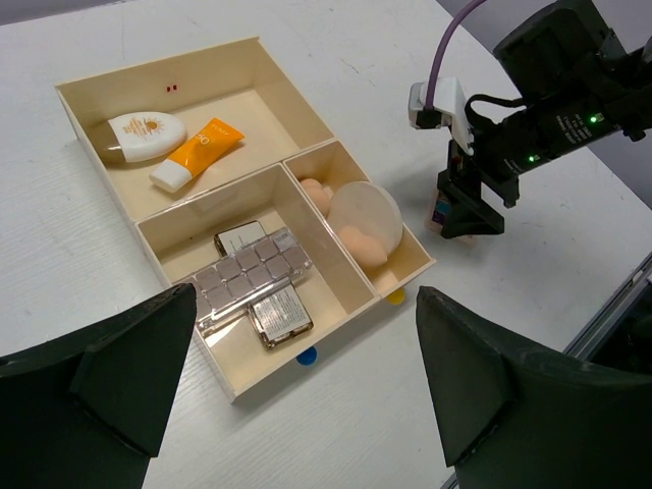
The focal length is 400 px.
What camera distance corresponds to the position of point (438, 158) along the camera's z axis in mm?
554

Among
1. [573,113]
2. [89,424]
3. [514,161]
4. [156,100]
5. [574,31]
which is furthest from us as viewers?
[156,100]

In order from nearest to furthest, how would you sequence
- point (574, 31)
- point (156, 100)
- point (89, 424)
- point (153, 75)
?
1. point (89, 424)
2. point (574, 31)
3. point (153, 75)
4. point (156, 100)

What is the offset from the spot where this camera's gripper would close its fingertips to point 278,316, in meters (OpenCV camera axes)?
(-0.033, 0.048, 0.234)

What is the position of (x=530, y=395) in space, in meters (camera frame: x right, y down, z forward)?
(0.036, 0.025, 0.068)

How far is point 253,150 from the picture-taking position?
48.0 cm

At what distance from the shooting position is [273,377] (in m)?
0.38

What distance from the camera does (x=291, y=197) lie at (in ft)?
1.32

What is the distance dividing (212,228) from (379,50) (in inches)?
16.24

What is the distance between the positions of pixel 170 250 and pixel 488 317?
0.36 metres

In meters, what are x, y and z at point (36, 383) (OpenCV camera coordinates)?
(-0.048, 0.023, 0.068)

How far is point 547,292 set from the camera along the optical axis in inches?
19.60

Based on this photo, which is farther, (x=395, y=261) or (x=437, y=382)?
(x=395, y=261)

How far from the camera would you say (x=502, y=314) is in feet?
1.53

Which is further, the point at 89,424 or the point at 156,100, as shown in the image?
the point at 156,100

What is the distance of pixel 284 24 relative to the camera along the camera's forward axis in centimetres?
59.8

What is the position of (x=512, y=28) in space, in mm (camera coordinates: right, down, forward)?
(341, -387, 694)

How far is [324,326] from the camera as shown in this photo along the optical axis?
16.02 inches

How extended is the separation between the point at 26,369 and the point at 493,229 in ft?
1.44

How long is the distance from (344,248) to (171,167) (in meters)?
0.20

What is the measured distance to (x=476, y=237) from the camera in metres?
0.51

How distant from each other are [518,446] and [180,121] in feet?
1.52

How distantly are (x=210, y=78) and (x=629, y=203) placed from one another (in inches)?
25.13

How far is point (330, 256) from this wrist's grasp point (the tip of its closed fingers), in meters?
0.24

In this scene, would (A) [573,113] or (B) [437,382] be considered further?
(A) [573,113]

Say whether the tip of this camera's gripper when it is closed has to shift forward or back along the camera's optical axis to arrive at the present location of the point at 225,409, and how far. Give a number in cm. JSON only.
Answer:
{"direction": "forward", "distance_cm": 20.5}

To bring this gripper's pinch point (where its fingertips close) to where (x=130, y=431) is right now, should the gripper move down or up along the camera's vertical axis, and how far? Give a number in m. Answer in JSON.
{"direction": "down", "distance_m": 0.030}
